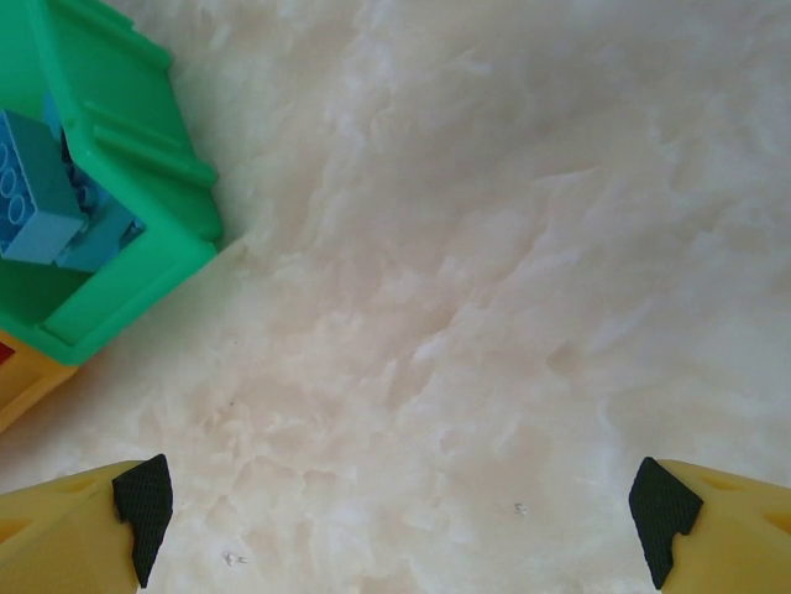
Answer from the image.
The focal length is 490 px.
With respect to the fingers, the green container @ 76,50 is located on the left.
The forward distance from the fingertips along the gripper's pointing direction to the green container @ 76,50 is 190 mm.
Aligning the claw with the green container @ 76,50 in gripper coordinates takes 152 mm left and 81 mm up.
